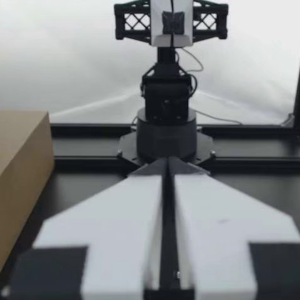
From where the picture was taken, point (106, 110) is about 1060 mm away.
From the look of it, point (265, 116) is 1003 mm from the camera.
Point (259, 142) and point (51, 27) are 539 mm apart.
Measured in 3D, the distance from point (106, 110) to point (45, 164) is 348 mm.
Of point (51, 27) and point (89, 187), the more distant from the viewpoint is point (51, 27).
The distance between the lens and point (45, 164) is 746 mm.
For point (299, 219) versus point (259, 142), closer to the camera is point (299, 219).
